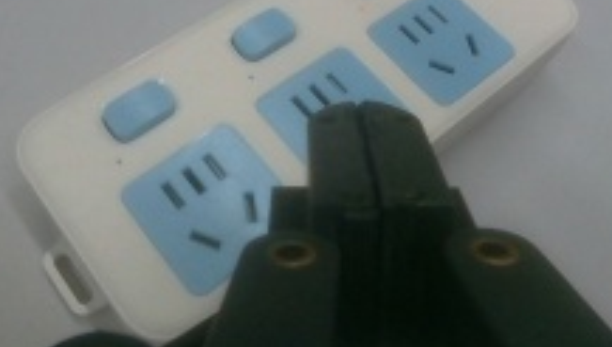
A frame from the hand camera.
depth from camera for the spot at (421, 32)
7.2 inches

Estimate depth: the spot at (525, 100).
8.4 inches

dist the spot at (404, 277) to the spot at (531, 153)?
5.5 inches

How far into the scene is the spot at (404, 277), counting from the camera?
3.2 inches

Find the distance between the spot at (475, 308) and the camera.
2.5 inches

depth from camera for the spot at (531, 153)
8.1 inches

